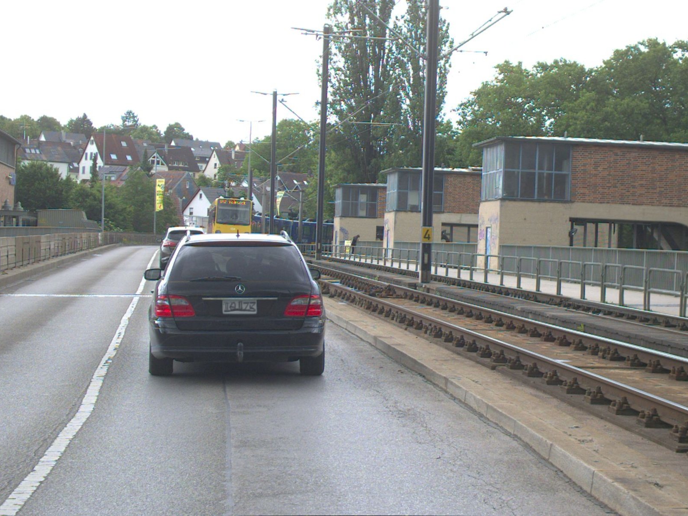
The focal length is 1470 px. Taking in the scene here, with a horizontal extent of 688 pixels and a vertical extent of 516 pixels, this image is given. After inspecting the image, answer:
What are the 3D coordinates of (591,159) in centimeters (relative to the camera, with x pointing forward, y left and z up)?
(5895, -992, 392)

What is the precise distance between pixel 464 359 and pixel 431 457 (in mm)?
5782

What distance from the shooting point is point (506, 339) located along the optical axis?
1977 cm

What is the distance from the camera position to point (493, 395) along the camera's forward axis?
12563 millimetres

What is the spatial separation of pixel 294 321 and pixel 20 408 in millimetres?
2760

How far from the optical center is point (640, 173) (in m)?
59.2

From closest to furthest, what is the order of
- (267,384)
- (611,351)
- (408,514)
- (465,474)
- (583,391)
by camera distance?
(408,514) < (465,474) < (583,391) < (267,384) < (611,351)

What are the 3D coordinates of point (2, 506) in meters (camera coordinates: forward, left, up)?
(8.09, 1.88, -1.36)

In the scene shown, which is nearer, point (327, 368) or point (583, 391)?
point (583, 391)

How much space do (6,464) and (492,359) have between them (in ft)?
26.8

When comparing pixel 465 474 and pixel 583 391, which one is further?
pixel 583 391

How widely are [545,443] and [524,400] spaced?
225 centimetres

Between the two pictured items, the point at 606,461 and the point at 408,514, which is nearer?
the point at 408,514

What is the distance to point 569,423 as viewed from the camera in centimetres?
1075

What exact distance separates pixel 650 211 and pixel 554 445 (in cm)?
5081

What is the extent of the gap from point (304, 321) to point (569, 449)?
4.68 m

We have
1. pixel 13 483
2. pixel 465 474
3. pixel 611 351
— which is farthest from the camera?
pixel 611 351

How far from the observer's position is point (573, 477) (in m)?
8.98

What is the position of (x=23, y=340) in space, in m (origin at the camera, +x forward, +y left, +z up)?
(18.88, 4.10, -1.05)

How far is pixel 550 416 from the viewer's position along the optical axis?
36.5 feet

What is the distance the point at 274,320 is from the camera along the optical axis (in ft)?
45.0

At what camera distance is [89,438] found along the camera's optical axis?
10.7m

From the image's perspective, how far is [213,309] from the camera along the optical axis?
13.7 meters
